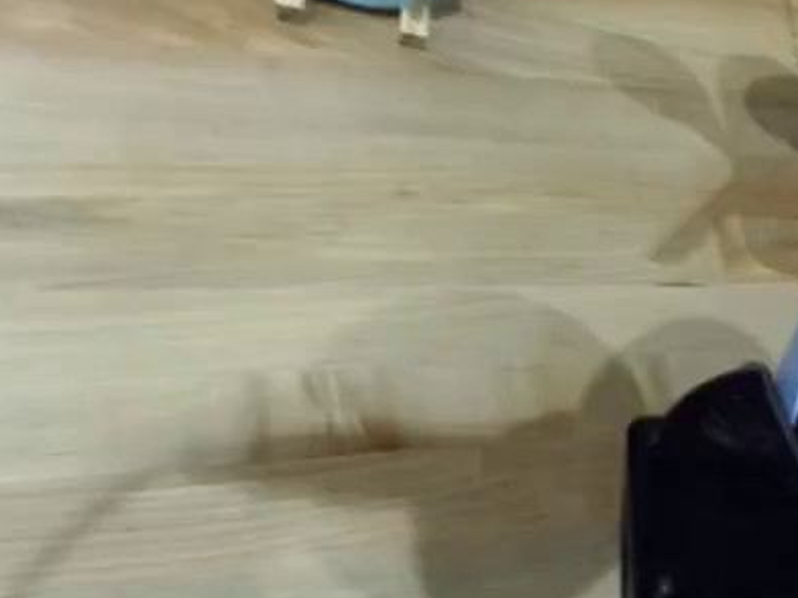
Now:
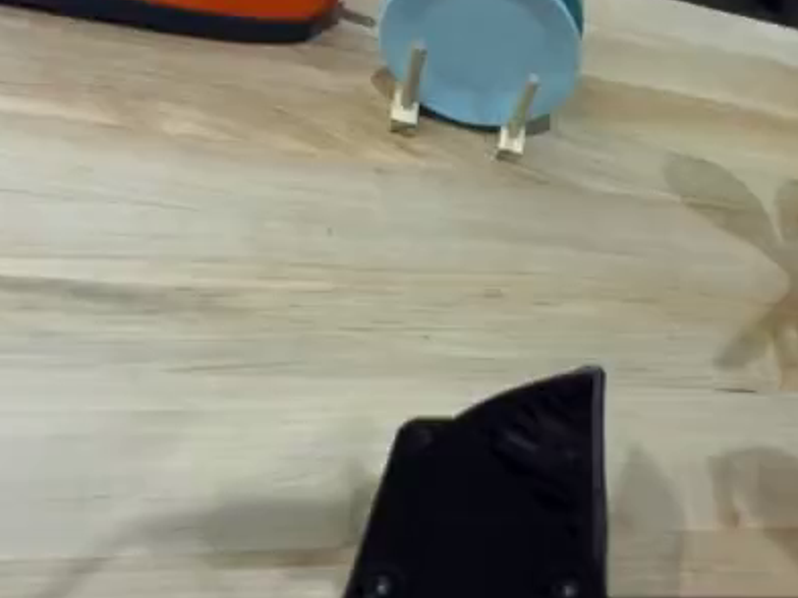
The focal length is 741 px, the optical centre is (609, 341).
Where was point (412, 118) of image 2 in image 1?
[298, 2]
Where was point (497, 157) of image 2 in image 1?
[401, 43]
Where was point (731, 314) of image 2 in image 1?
[670, 204]
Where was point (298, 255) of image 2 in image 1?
[181, 159]
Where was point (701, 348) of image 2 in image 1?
[637, 242]
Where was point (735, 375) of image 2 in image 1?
[676, 268]
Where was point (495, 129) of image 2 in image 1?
[395, 11]
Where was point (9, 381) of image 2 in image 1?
out of view
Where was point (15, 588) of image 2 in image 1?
out of view
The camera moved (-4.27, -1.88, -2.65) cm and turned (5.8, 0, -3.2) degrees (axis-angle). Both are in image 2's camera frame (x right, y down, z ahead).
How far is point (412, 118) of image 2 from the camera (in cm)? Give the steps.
Match in image 1: (298, 2)
Lens distortion: small
Without the rotation = (298, 2) rotated by (-5.8, 0, 3.2) degrees = (327, 73)
Shift in x = 327 - 412 = -85 px
Pixels from centre = 327 - 609 = -282 px
Depth = (focal length * move right - pixels from centre * move ahead) / shift = (741 * (-4.27) - (-282) * (-2.65)) / (-85) = (-3164.07 - 747.3) / (-85) = -3911.37 / (-85) = 46.0 cm
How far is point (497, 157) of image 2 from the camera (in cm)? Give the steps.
Match in image 1: (401, 43)
Lens distortion: small
Without the rotation = (401, 43) rotated by (-5.8, 0, 3.2) degrees = (423, 116)
Shift in x = 423 - 497 = -74 px
Pixels from centre = 423 - 609 = -186 px
Depth = (focal length * move right - pixels from centre * move ahead) / shift = (741 * (-4.27) - (-186) * (-2.65)) / (-74) = (-3164.07 - 492.9) / (-74) = -3656.97 / (-74) = 49.4 cm
